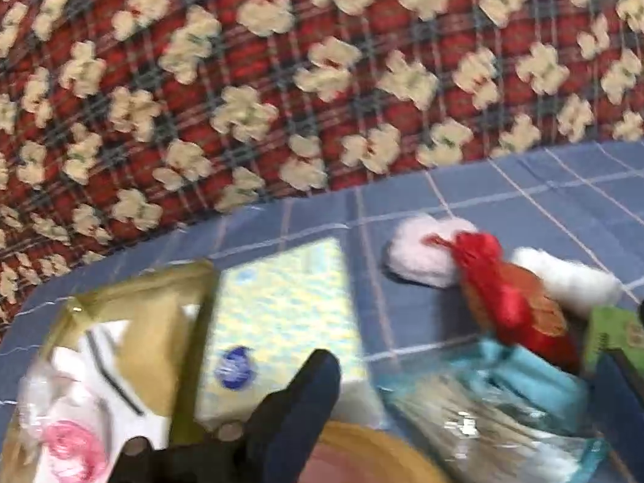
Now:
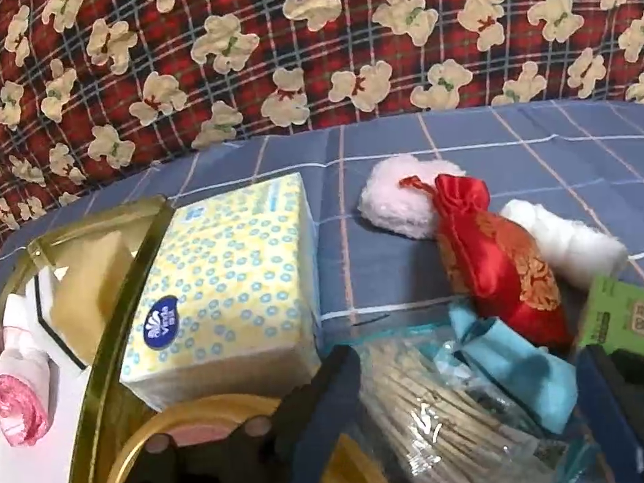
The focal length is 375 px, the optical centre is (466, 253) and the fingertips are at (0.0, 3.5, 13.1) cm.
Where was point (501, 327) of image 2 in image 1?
[523, 352]
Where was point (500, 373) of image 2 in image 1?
[525, 389]
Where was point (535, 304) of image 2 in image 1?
[547, 331]
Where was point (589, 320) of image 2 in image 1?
[592, 341]
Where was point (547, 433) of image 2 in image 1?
[567, 432]
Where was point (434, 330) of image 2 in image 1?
[468, 361]
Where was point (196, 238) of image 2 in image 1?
[254, 296]
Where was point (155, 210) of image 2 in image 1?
[203, 271]
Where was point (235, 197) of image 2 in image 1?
[282, 260]
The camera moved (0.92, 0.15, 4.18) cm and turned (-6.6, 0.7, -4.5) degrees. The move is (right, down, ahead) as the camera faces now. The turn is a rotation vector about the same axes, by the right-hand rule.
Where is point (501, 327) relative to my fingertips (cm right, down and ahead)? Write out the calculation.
In image 1: (523, 352)
Lens distortion: too large to triangulate
Depth by eye ~ 13.9 cm
Right of the camera = (x - centre x) * depth / focal length = (501 - 466) * 13.9 / 375 = 1.3 cm
Down from the camera = (y - centre y) * depth / focal length = (327 - 253) * 13.9 / 375 = 2.7 cm
Offset = (right, down, depth) - fingertips = (1.3, 2.7, 13.9) - (0.0, 3.5, 13.1) = (1.3, -0.8, 0.8) cm
Between the fingers? maybe
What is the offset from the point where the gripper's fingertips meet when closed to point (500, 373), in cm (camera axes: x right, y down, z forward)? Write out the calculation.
In image 1: (525, 389)
Lens distortion: too large to triangulate
Depth by eye ~ 14.3 cm
Right of the camera ~ 1.4 cm
Down from the camera ~ 4.8 cm
Offset = (right, down, depth) - fingertips = (1.4, 4.8, 14.3) - (0.0, 3.5, 13.1) = (1.4, 1.3, 1.2) cm
Between the fingers? maybe
